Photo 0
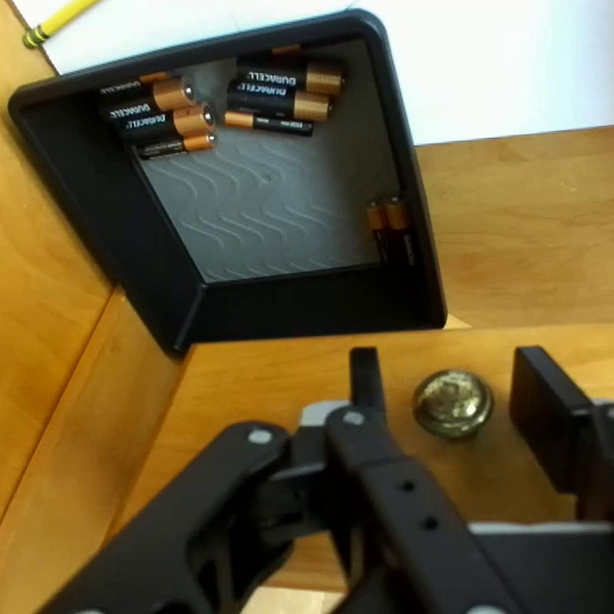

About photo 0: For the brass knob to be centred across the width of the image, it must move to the left.
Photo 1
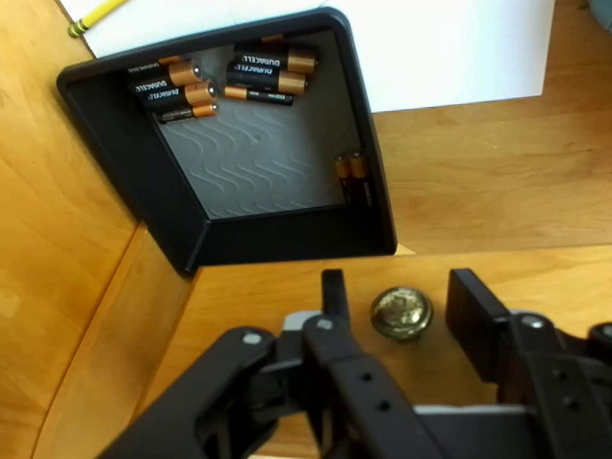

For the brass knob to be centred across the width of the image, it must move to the left.
